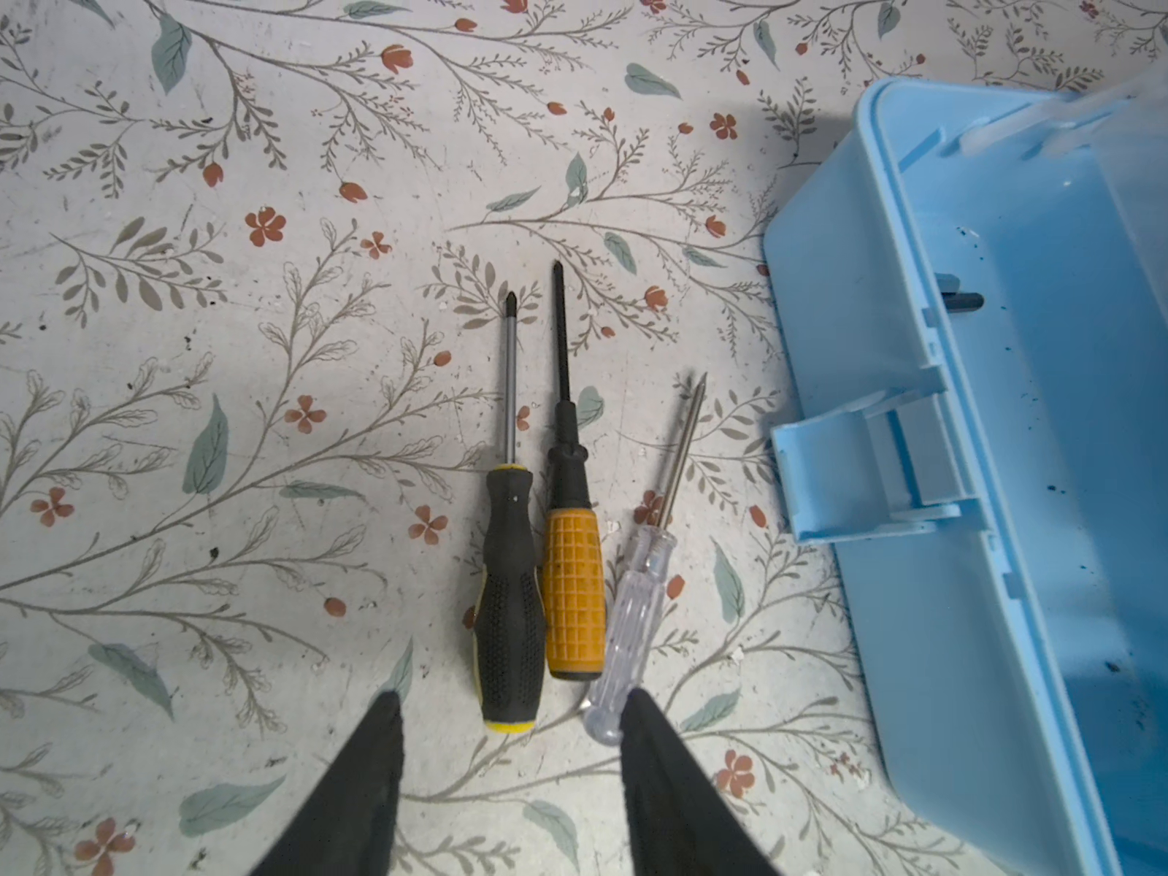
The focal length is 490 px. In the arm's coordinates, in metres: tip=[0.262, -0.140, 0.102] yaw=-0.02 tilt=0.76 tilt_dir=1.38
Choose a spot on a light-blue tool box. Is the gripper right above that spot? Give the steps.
Light-blue tool box: at (1072, 442)
Where the gripper would land: (471, 668)
Gap right in the picture ≈ 0.295 m
Gap up in the picture ≈ 0.085 m
Picture right, in the arm's axes = (cos(yaw), sin(yaw)) = (cos(-0.02), sin(-0.02)) = (1.000, -0.020)
Picture up, in the arm's axes = (-sin(yaw), cos(yaw)) = (0.020, 1.000)
Move = gap right × picture right + gap up × picture up = 0.295 × (1.000, -0.020) + 0.085 × (0.020, 1.000) = (0.297, 0.079) m
New position = tip + move = (0.262, -0.140) + (0.297, 0.079) = (0.559, -0.061) m
Distance to move = √(0.297² + 0.079²) = 0.307 m
Lined up (within 0.02 m)? 0.307 ≥ 0.02, so no
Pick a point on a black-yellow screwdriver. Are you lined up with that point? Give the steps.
Black-yellow screwdriver: at (506, 609)
Where the gripper would land: (471, 668)
Gap right in the picture ≈ 0.011 m
Gap up in the picture ≈ 0.017 m
Picture right, in the arm's axes = (cos(yaw), sin(yaw)) = (cos(-0.02), sin(-0.02)) = (1.000, -0.020)
Picture up, in the arm's axes = (-sin(yaw), cos(yaw)) = (0.020, 1.000)
Move = gap right × picture right + gap up × picture up = 0.011 × (1.000, -0.020) + 0.017 × (0.020, 1.000) = (0.011, 0.017) m
New position = tip + move = (0.262, -0.140) + (0.011, 0.017) = (0.273, -0.123) m
Distance to move = √(0.011² + 0.017²) = 0.02025 m
Lined up (within 0.02 m)? 0.02025 ≥ 0.02, so no
